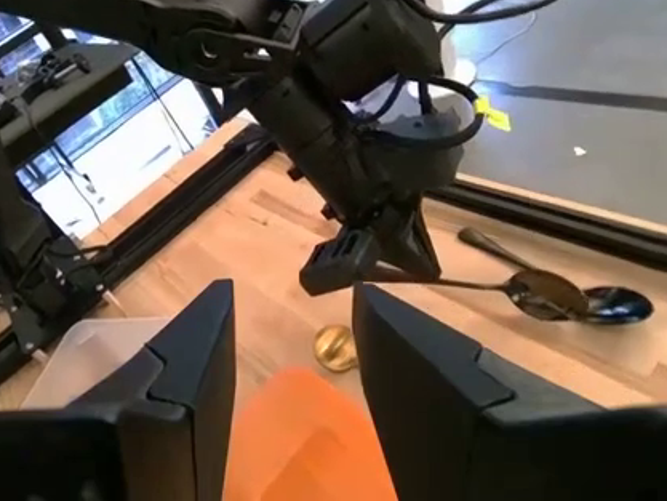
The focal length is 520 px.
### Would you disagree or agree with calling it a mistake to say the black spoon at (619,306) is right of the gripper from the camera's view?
disagree

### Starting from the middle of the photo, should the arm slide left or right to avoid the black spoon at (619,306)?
left

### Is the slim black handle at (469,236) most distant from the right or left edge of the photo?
left

